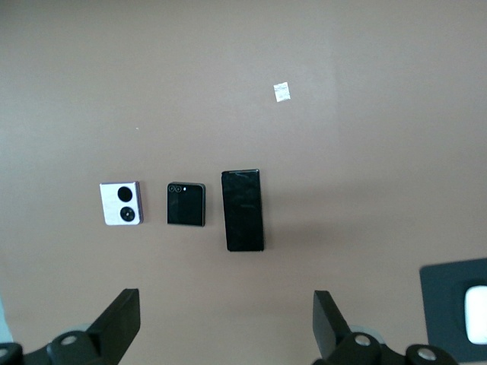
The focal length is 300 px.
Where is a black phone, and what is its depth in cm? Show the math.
Location: (240, 184)
Edges: (240, 170), (245, 250)
Apparent size = √((245 - 240)² + (250 - 170)²) = 80 px
Actual size ≈ 15.4 cm
Distance = focal length × actual size / apparent size = 300 × 15.4 / 80 = 57.8 cm
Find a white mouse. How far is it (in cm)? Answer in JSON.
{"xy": [475, 296], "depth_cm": 52.8}
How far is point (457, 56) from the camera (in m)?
0.475
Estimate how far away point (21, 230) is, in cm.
62.9
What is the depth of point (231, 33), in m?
0.509
